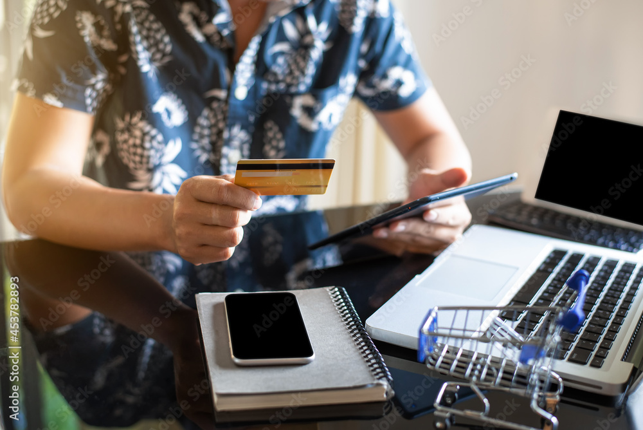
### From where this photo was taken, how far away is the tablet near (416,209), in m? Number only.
0.868

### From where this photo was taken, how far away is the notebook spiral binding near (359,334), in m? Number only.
0.706

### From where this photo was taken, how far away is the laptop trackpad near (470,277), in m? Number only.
0.832

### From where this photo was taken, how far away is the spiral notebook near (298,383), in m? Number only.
0.642

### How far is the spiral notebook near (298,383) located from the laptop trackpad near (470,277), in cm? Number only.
25.7

